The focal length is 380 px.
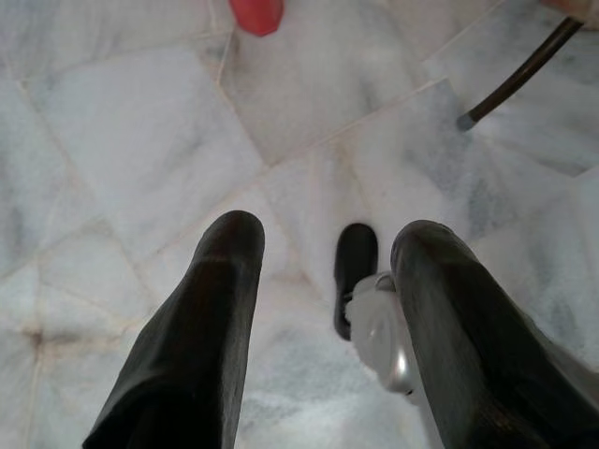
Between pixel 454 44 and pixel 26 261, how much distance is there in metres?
0.855

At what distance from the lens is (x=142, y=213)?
681mm

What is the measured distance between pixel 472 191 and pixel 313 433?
51.5 cm

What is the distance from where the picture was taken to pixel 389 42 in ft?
2.160

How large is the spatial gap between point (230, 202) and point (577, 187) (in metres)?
0.605

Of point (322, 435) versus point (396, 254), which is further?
point (322, 435)

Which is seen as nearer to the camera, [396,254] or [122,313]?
[396,254]

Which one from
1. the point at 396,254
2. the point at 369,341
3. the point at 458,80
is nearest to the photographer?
the point at 396,254

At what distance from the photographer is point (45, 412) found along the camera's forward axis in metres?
0.701

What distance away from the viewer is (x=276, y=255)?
675mm

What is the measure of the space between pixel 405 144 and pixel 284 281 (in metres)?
0.319

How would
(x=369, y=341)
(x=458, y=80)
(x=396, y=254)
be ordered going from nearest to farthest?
1. (x=396, y=254)
2. (x=369, y=341)
3. (x=458, y=80)

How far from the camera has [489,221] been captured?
0.664 m

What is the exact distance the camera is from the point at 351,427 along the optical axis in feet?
2.228

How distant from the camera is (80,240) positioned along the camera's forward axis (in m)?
0.688

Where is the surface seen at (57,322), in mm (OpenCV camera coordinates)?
(-446, 185, 694)

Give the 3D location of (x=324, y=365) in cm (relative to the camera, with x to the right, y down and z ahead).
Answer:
(4.0, 25.6, 67.6)

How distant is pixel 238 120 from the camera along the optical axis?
0.669 m

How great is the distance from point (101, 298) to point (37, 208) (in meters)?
0.202

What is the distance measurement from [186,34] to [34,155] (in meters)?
0.354

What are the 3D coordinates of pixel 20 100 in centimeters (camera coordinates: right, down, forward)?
(-51.0, -21.9, 69.1)

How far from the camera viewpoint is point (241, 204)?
672 mm

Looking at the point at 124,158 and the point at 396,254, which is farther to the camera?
the point at 124,158
